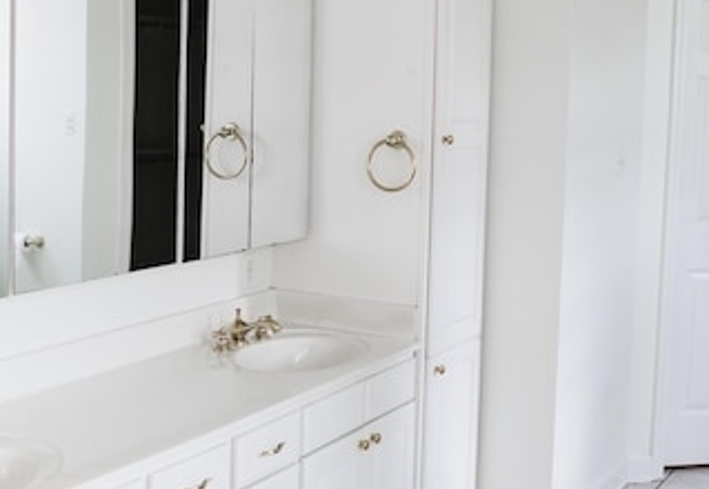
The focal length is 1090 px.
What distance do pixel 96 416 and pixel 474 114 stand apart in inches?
65.6

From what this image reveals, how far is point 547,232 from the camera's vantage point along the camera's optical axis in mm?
3665

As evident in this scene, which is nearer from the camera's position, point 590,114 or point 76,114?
point 76,114

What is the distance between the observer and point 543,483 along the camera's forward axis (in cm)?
377

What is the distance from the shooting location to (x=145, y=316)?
306 centimetres

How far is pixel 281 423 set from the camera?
2.77 meters

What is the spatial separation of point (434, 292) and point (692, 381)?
1746mm

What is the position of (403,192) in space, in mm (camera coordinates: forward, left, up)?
(3408, -151, 164)

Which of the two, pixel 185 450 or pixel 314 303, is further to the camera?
pixel 314 303

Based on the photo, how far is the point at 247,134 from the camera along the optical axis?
10.6ft

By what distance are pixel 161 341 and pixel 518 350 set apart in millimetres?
1290

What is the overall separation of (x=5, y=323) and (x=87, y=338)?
0.98 ft

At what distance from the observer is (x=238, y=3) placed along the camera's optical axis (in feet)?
10.3

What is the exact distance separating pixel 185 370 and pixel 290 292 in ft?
2.33

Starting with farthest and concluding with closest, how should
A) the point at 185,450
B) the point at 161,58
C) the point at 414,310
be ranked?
the point at 414,310 > the point at 161,58 > the point at 185,450

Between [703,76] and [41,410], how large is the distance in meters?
3.10

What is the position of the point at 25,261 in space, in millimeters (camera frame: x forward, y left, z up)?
(2502, 765, -39)

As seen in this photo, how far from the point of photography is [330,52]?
3.47 metres

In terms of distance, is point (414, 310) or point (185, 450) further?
point (414, 310)

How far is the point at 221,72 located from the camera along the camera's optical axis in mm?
3095

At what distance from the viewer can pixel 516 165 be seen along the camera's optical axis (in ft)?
12.1

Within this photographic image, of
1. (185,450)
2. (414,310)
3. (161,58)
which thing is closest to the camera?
(185,450)

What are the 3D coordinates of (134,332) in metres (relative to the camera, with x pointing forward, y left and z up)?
(3.01, 0.61, -0.24)
